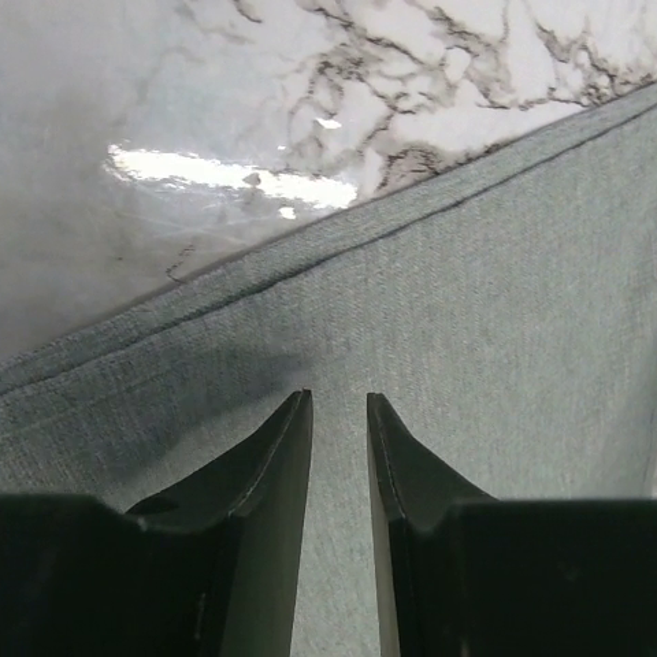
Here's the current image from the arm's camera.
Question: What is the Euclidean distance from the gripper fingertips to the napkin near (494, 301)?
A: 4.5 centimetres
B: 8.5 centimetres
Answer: B: 8.5 centimetres

